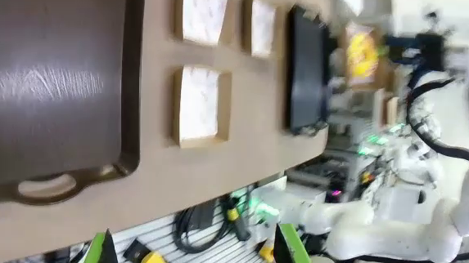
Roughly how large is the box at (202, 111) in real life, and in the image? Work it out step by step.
Physical span: about 15.3 cm
Opposite edges: (202, 66), (202, 146)
Span in the image = 146 - 66 = 80 px
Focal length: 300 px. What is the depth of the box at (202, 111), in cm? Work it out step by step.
Distance = focal length * physical span / span in the image = 300 * 15.3 / 80 = 57.4 cm
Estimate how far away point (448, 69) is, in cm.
43.8
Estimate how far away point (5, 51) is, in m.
0.297
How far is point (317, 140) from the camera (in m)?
1.040
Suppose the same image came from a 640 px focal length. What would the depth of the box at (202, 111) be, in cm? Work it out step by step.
Distance = focal length * physical span / span in the image = 640 * 15.3 / 80 = 122.4 cm
